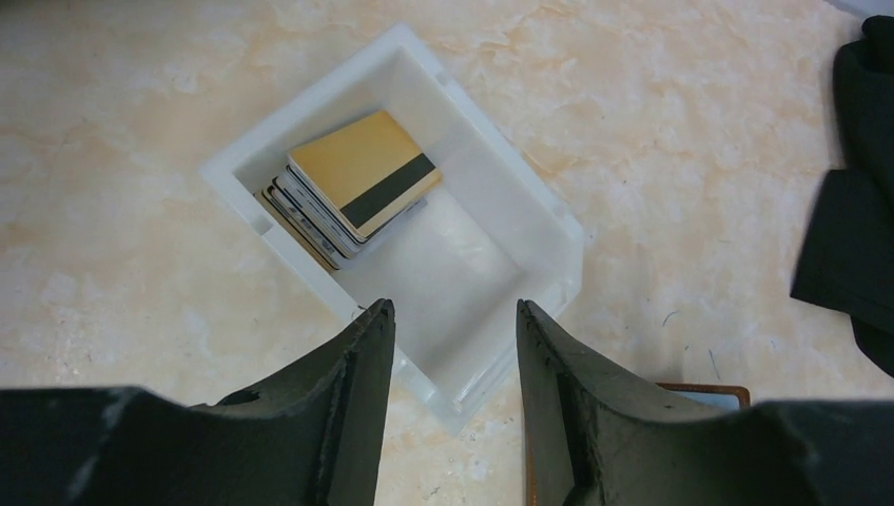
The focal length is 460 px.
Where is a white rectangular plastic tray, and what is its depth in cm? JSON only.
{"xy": [485, 252], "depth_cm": 30.3}
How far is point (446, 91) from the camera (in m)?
0.225
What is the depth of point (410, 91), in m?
0.240
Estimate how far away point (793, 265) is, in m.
0.392
